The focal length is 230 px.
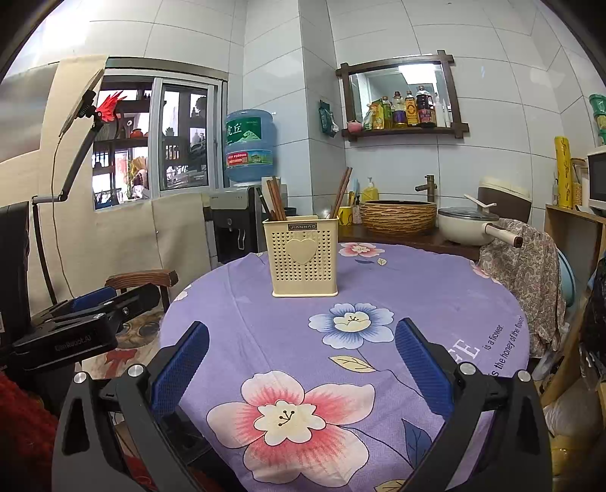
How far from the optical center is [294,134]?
1105 mm

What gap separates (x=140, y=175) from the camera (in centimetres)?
96.7

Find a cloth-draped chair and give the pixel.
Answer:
(527, 273)

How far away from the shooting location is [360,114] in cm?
125.8

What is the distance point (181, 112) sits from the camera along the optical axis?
1.042m

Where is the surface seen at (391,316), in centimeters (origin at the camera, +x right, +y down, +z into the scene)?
(14.8, 10.2, 35.8)

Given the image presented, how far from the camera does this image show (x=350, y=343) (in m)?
0.308

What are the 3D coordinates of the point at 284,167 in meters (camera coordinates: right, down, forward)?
(-0.098, -0.474, 1.196)

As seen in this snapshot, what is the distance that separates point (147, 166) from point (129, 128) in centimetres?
30.3

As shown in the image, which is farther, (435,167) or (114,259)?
(435,167)

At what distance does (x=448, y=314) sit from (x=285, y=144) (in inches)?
44.46

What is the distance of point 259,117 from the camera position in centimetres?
100.5

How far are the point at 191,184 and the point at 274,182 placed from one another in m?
0.963

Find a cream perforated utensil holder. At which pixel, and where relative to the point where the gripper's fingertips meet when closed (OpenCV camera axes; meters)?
(301, 257), offset (-0.003, -0.031, 0.311)

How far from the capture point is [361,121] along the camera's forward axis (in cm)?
126.9

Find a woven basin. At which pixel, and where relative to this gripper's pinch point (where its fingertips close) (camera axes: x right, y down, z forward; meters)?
[398, 218], offset (0.394, -0.189, 0.769)

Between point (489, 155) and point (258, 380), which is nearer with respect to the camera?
point (258, 380)

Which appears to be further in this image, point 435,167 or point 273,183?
point 435,167

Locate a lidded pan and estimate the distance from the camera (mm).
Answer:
(470, 225), 685 mm

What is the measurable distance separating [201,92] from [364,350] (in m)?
1.521

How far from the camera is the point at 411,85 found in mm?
993
